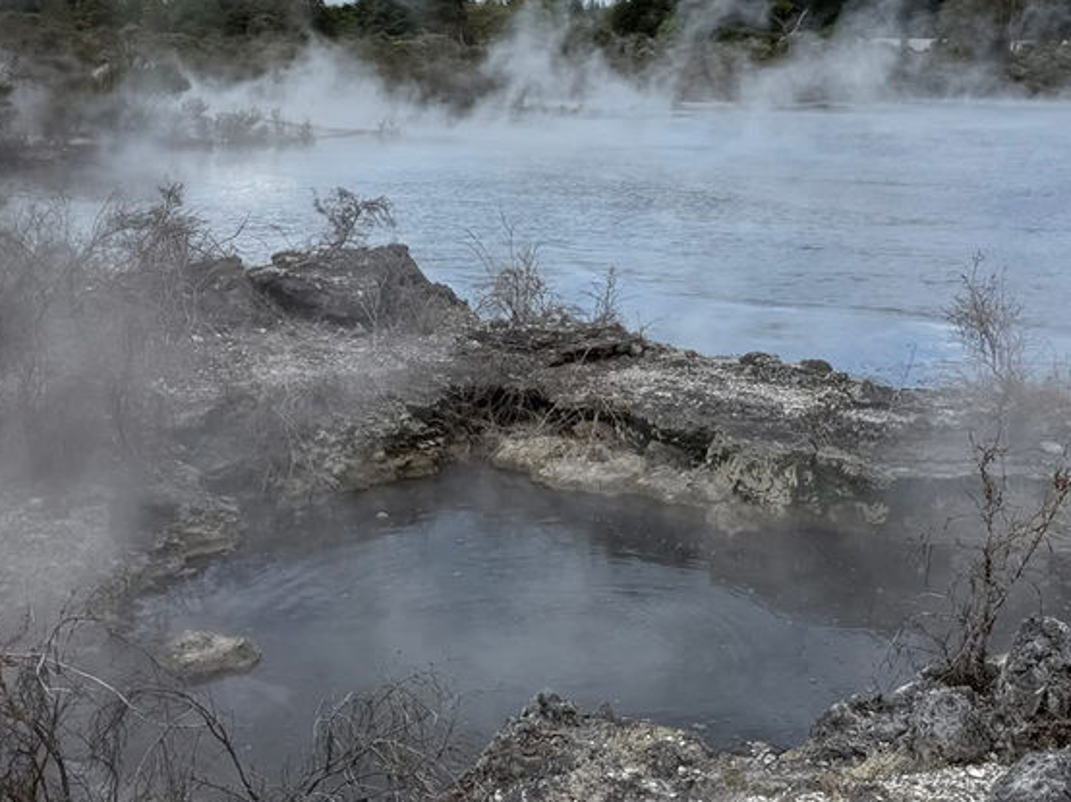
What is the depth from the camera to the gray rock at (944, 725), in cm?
485.2
